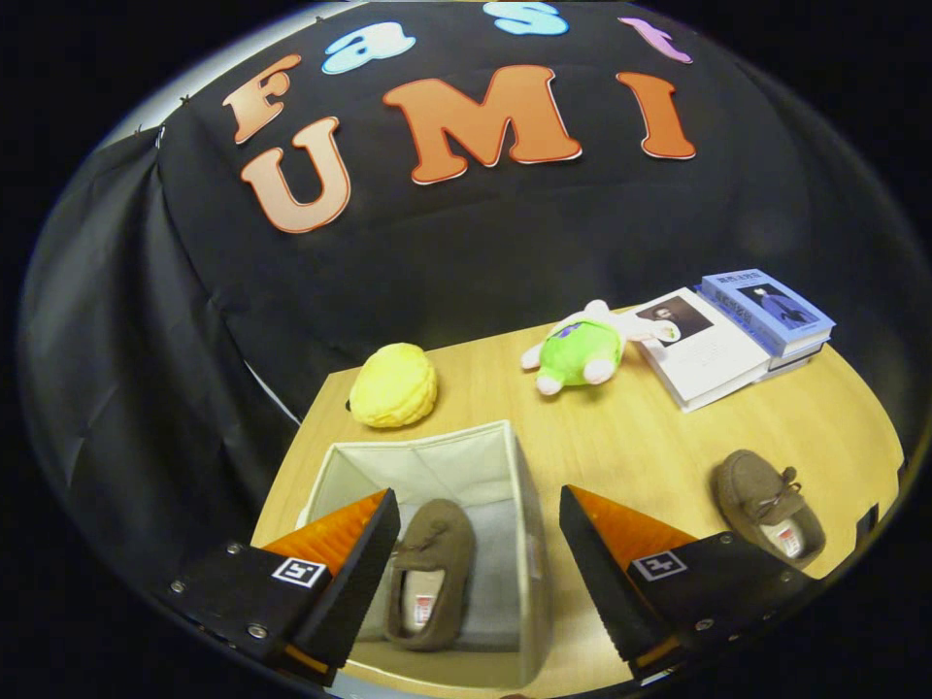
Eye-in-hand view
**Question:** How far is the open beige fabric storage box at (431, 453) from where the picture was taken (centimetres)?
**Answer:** approximately 29 centimetres

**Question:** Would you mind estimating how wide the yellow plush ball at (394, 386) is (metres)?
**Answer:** approximately 0.14 metres

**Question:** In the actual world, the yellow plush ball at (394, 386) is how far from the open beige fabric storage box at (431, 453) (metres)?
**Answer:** approximately 0.22 metres

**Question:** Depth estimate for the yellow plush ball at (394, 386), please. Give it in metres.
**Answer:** approximately 0.49 metres

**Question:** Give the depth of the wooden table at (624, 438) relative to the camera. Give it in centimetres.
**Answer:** approximately 39 centimetres

